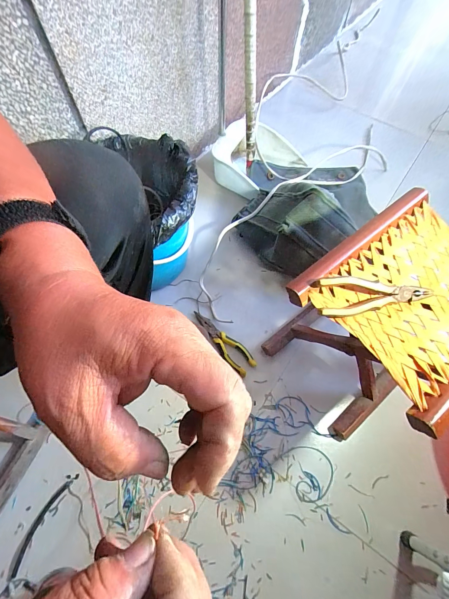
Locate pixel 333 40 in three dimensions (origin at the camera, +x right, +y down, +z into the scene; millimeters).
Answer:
(415, -988, 1099)

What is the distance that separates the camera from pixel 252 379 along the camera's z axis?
0.641 m

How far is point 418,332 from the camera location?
0.390 m

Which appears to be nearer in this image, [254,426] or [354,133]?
[254,426]

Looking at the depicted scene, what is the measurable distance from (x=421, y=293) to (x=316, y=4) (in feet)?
3.502

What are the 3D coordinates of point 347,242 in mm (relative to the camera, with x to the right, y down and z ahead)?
(189, -87, 442)

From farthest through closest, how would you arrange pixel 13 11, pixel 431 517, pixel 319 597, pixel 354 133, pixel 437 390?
pixel 354 133
pixel 431 517
pixel 319 597
pixel 13 11
pixel 437 390

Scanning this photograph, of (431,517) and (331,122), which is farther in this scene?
(331,122)

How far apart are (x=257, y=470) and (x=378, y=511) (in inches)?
8.99

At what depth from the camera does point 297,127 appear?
1069mm

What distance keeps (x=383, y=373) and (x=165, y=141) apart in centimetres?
69.0

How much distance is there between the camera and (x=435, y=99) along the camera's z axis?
3.562 feet

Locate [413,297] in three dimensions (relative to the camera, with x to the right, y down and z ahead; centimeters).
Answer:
(27.0, -0.3, 41.2)

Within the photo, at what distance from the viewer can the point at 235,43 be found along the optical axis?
0.824 m

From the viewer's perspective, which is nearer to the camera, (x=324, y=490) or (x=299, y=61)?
(x=324, y=490)

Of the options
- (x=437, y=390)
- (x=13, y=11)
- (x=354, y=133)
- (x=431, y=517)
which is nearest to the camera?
(x=437, y=390)

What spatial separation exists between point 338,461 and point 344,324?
334 millimetres

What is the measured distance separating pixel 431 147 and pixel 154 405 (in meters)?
1.156

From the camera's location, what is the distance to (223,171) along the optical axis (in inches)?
33.66

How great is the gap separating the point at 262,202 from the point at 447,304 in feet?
1.594

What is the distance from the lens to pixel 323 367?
0.658 meters

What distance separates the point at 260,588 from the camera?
48.5 cm

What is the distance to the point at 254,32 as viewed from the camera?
2.083ft
